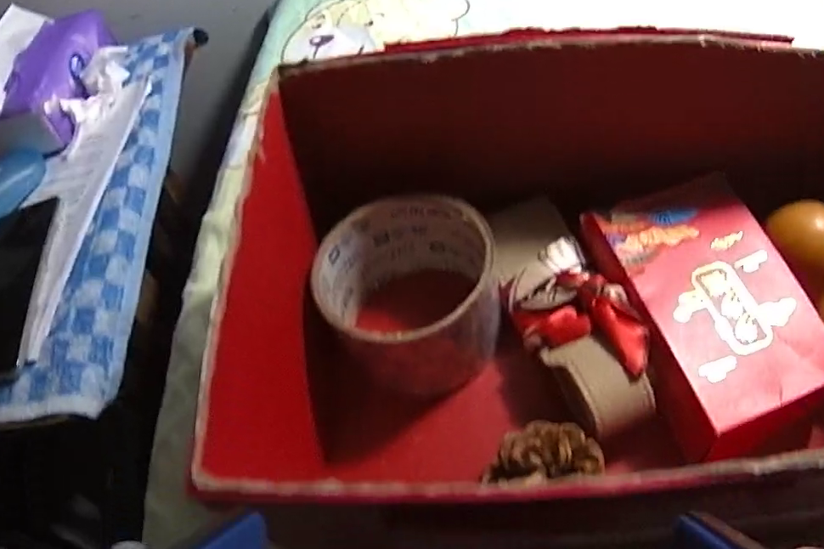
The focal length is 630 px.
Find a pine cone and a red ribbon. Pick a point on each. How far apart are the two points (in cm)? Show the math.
Pine cone: at (546, 449), depth: about 25.7 cm
Red ribbon: at (598, 304), depth: about 28.8 cm
Offset across the image: about 6.8 cm
Depth offset = 28.8 - 25.7 = 3.1 cm
Straight-line distance = sqrt(offset across the image^2 + depth offset^2) = sqrt(6.8^2 + 3.1^2) = 7.5 cm
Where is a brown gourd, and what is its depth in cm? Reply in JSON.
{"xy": [815, 239], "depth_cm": 28.2}
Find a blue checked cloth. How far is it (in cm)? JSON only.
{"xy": [79, 369], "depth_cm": 36.5}
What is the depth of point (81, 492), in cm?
81.9
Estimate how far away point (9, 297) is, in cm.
38.8
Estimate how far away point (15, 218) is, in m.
0.43
